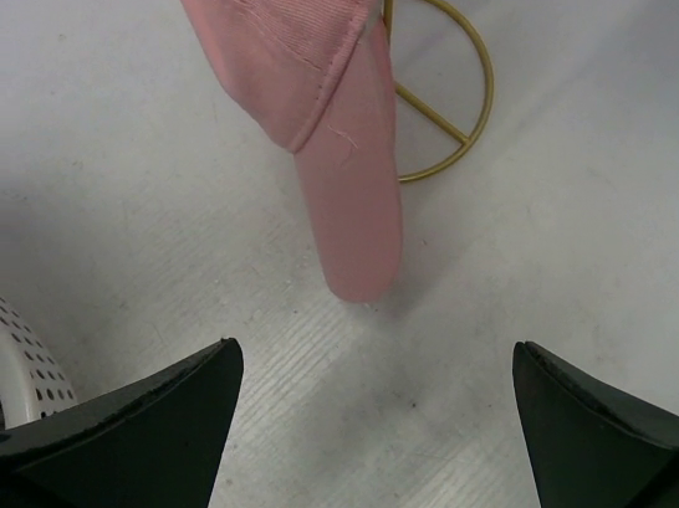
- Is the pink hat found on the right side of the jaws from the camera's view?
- no
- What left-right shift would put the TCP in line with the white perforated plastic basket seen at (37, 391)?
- 14.9 cm left
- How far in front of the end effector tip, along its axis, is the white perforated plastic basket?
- 1.6 cm
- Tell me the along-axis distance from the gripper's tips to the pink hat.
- 6.7 cm
